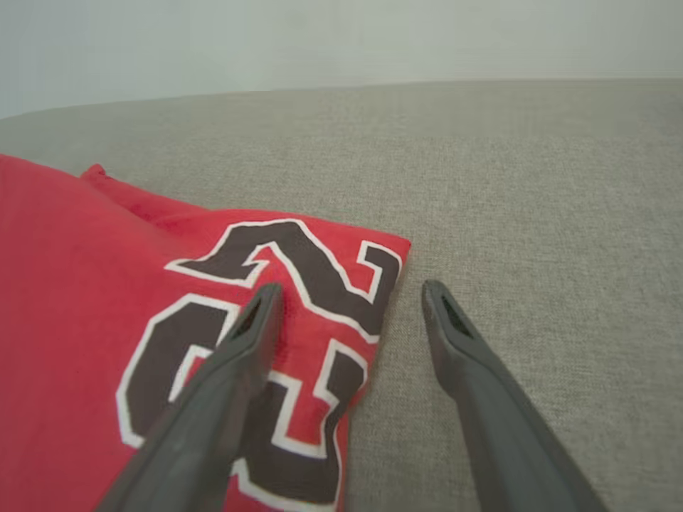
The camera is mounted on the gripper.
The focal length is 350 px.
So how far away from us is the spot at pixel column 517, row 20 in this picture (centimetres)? 44.2
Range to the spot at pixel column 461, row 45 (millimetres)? 477
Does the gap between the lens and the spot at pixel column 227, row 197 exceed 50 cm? Nope.
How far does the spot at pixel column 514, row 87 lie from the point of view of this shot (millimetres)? 300
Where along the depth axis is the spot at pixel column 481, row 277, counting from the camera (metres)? 0.150
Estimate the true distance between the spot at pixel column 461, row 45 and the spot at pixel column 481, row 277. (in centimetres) 45.0
